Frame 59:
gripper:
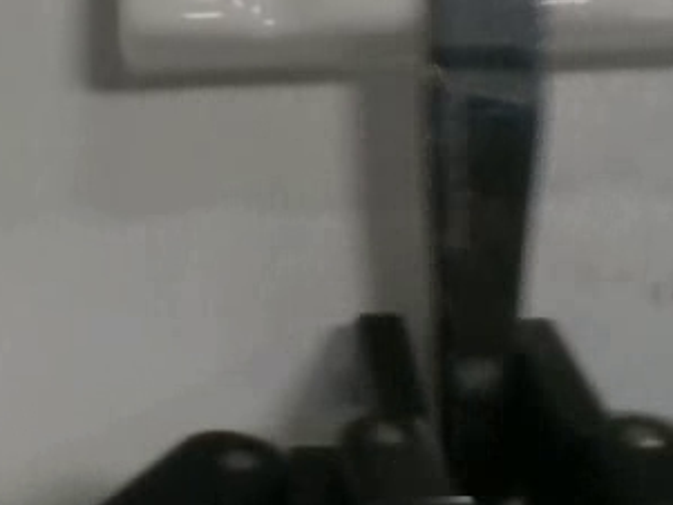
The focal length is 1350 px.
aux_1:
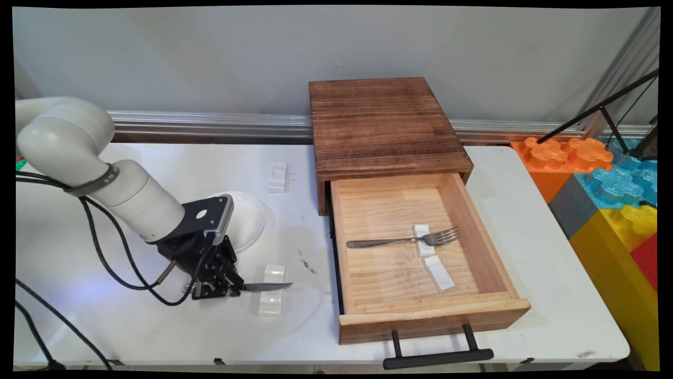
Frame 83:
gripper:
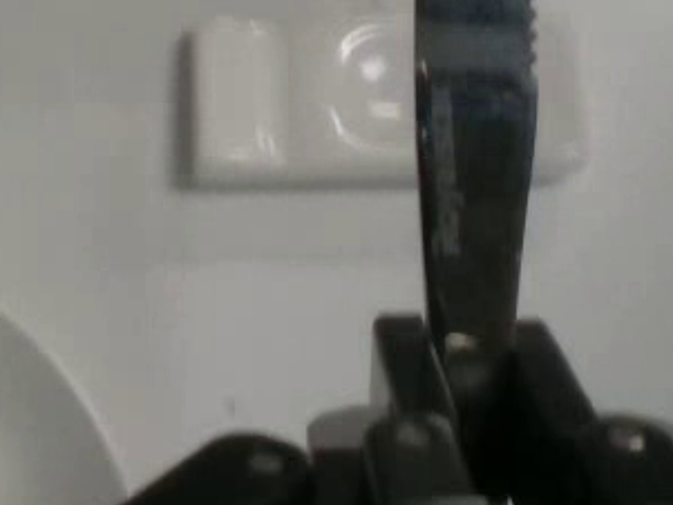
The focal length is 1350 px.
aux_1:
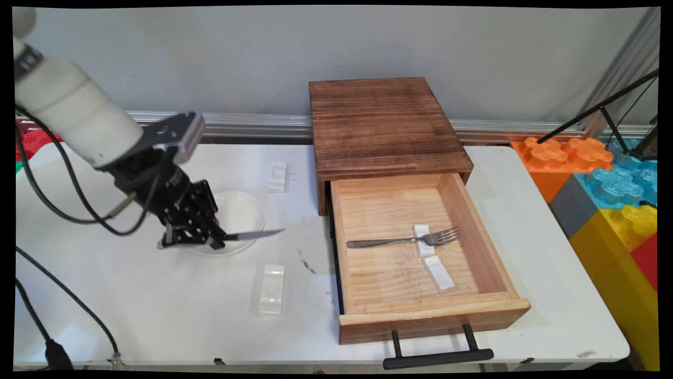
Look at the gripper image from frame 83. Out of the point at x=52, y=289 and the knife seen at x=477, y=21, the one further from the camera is the point at x=52, y=289.
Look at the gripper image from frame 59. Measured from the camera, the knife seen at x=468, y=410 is 181 mm away.
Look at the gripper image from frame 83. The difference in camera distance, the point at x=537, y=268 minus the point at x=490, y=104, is 199 mm.
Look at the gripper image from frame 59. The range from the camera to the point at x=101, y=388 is 203 mm.
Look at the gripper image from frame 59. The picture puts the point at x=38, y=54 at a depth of 204 mm.
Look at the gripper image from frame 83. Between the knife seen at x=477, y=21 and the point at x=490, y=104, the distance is 11 mm.
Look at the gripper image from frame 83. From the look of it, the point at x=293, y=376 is 359 mm from the camera.
